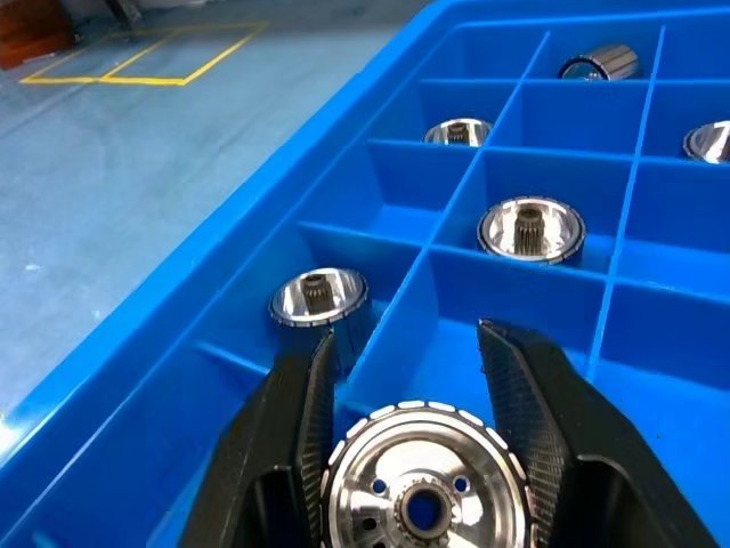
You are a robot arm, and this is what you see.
Q: Looking at this photo, is the metal rollers at pixel (420, 504) or point (688, 387) farther from where the picture was taken?
A: point (688, 387)
Q: Is the gap between the camera and point (513, 442) smaller than 7 centimeters? (Y/N)
A: N
Q: So how far away from us is point (171, 380) in this picture?
A: 12.6 centimeters
Q: Find the real distance, not the image one, between point (581, 432) and the metal rollers at pixel (420, 504).
A: 3.1 centimeters
Q: How far does the camera sit from point (522, 191)?
A: 18.5 centimeters
